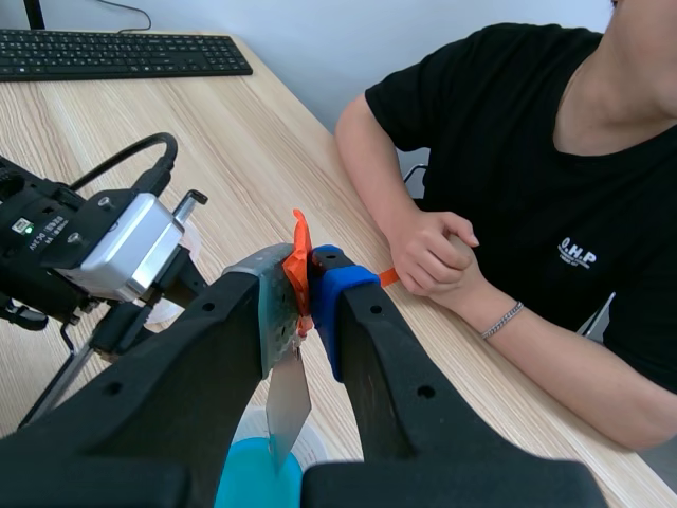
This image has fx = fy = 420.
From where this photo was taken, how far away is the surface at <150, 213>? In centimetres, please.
Approximately 18.0 centimetres.
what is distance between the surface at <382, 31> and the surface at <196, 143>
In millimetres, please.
Approximately 462 millimetres.
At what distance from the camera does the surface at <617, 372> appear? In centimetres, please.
Approximately 47.1 centimetres.
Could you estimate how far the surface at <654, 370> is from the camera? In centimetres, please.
Approximately 46.0 centimetres.
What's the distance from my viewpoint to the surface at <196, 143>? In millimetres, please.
Approximately 610 millimetres.
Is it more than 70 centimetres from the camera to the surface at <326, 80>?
Yes.
